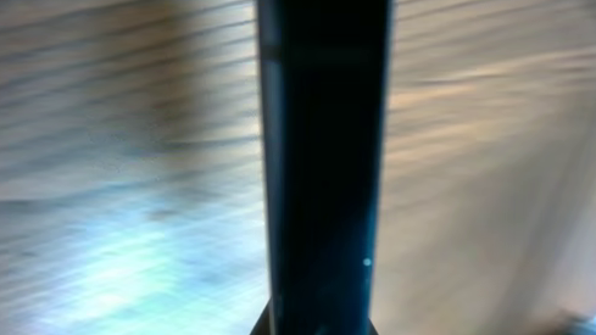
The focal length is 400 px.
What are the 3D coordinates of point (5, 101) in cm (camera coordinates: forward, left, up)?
(12.9, 9.2, 2.1)

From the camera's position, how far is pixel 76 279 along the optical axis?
164mm

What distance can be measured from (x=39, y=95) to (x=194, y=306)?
0.117m

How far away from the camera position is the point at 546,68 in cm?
25.3

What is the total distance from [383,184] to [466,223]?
0.325 feet

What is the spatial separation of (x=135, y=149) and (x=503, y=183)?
0.252m

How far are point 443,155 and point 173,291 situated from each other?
169 millimetres

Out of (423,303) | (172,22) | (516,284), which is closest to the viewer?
(172,22)

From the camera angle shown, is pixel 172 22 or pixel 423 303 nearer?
pixel 172 22

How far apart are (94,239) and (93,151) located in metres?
0.037

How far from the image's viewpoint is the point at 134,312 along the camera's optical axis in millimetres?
183

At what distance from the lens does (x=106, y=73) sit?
13.9 centimetres

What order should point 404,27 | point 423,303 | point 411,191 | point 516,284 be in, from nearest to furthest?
point 404,27, point 411,191, point 423,303, point 516,284

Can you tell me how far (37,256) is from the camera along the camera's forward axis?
153mm

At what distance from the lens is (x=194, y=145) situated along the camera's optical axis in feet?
0.537

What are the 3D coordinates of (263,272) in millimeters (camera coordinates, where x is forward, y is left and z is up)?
(210, 18, -55)

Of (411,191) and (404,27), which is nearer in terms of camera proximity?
(404,27)

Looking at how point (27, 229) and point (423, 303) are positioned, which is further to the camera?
point (423, 303)

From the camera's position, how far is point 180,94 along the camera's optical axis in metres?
0.153

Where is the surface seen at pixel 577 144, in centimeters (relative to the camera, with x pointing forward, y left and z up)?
(31.3, -23.2, 1.9)

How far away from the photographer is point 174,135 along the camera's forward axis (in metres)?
0.158

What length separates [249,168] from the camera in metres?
0.180
